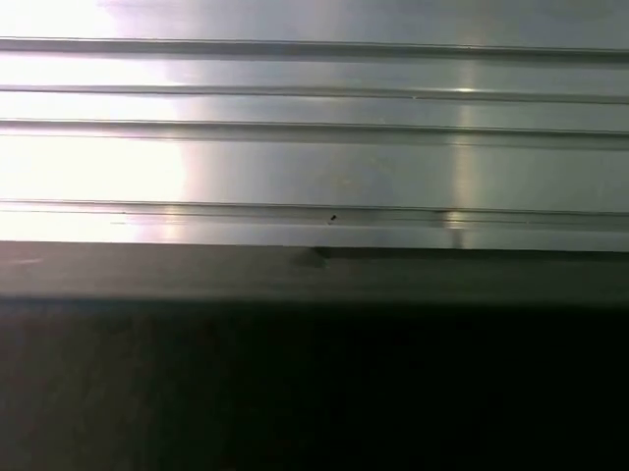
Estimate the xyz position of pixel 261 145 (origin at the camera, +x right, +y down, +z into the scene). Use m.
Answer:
(-0.025, -0.046, 0.189)

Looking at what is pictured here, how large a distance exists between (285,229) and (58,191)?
0.375 ft

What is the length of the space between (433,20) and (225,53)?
0.098 m

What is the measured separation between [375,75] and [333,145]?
38 mm

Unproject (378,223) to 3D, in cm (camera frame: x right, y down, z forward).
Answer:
(3.2, -0.9, 19.3)

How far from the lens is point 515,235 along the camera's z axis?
0.191 m

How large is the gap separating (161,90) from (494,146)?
0.534 feet

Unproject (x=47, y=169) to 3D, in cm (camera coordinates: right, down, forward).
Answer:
(-13.1, -3.5, 19.0)

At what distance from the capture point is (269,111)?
0.186 m

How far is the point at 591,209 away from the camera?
0.189 m

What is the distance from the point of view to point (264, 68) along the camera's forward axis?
0.183 meters

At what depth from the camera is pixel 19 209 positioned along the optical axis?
19.3 centimetres

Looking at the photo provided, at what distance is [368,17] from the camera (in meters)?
0.179

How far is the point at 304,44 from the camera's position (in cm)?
18.1

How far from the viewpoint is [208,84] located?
0.604 ft

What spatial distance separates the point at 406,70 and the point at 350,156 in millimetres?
47

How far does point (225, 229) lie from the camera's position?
19.2 centimetres

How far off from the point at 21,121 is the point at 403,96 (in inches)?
7.27
